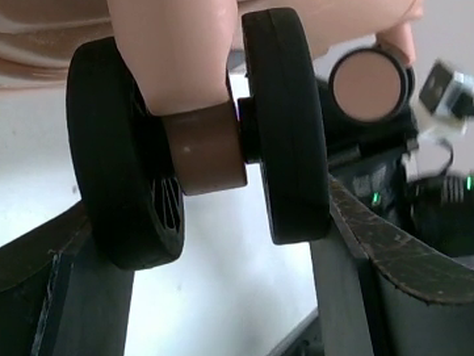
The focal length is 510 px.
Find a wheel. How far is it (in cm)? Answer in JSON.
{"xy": [130, 192], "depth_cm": 9.4}
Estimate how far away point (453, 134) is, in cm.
43.0
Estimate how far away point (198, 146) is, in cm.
10.2
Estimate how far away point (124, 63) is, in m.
0.096
